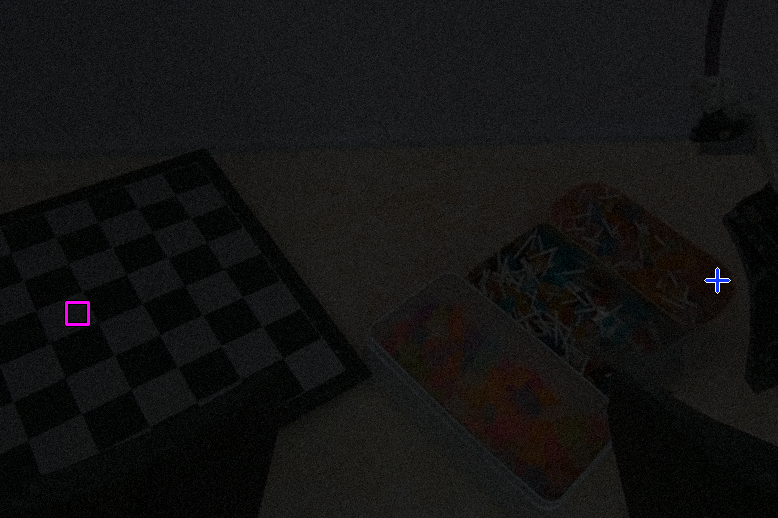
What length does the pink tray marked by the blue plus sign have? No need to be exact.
0.19 m
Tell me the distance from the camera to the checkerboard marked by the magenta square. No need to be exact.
0.45 m
